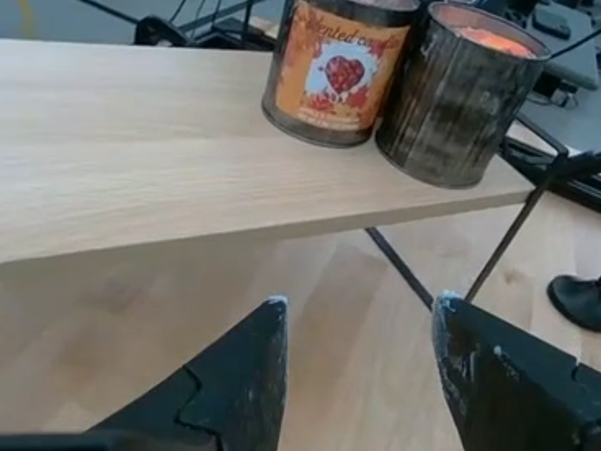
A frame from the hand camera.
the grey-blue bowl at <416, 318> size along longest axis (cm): No grey-blue bowl visible
wooden shelf pixel: <26, 138>
